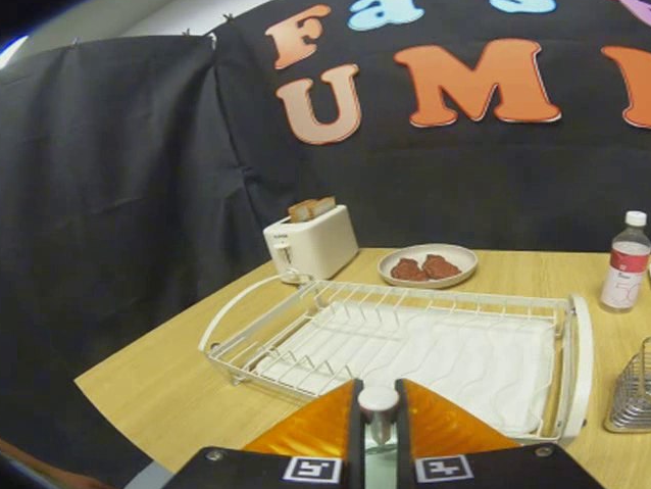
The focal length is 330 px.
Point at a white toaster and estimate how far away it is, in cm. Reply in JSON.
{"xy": [312, 247], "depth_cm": 64.0}
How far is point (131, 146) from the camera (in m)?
0.751
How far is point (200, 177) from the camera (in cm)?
95.4
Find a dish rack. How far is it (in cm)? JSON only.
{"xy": [494, 349], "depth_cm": 39.6}
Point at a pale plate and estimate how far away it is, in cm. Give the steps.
Location: (457, 254)
Opposite edges: (378, 266), (476, 266)
Apparent size = 476 − 378 = 98 px
Actual size ≈ 20.0 cm
Distance = focal length × actual size ÷ apparent size = 330 × 20.0 ÷ 98 = 67.3 cm
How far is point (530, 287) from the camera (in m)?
0.535
